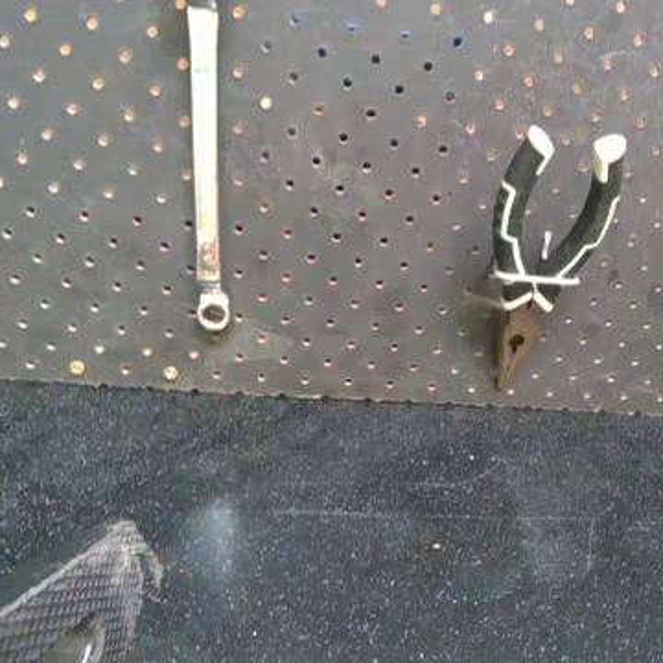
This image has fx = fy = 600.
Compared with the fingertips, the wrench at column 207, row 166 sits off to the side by 11.8 centimeters to the left.
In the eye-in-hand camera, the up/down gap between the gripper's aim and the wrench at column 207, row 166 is 1.6 centimeters up.
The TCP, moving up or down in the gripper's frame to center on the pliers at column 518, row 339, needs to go 9.0 centimeters down.
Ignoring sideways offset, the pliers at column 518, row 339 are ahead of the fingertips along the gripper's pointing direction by 25.2 centimeters.
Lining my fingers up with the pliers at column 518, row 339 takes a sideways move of 4.6 centimeters to the right.
